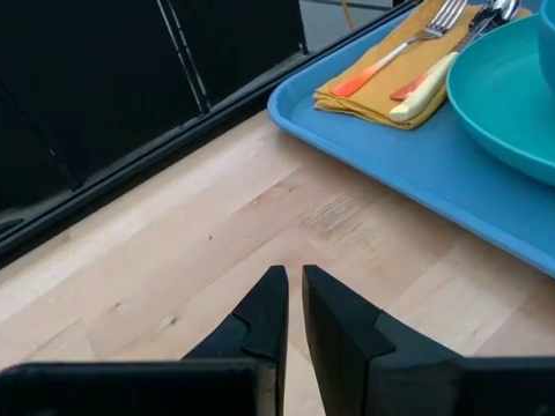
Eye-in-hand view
[request] Depth ordering question: the spot at (37, 325) in front of the spot at (456, 140) relative to the camera?
[reply] yes
[request] Given 1 meter, is the spot at (288, 38) nearer the camera than that?
[reply] no
[request] How much is the distance from the spot at (199, 44) to the spot at (37, 325)? In metres, please.
[reply] Best guess: 2.06 meters.
[request] Am I right that the spot at (199, 44) is closer to the camera than the spot at (308, 38), or not?
[reply] yes
[request] Need depth of the spot at (291, 325) from the camera. In metres, please.
[reply] Roughly 0.22 meters.
[request] Less than 2.7 meters from the camera: is that where the spot at (56, 153) is?
[reply] yes
